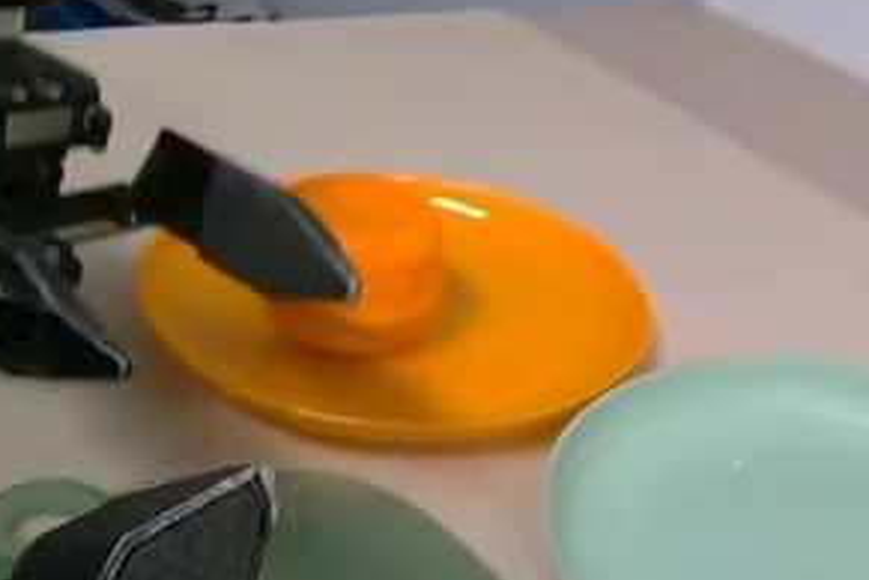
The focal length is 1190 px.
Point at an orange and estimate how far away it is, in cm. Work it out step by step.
Position in the image: (383, 225)
Opposite edges: (361, 174), (361, 354)
Size in pixels = 354 - 174 = 180 px
Physical size ~ 7.1 cm
Depth = focal length * physical size / size in pixels = 1190 * 7.1 / 180 = 46.9 cm
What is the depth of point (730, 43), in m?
0.88
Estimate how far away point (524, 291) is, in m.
0.51
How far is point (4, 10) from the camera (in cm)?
30.8
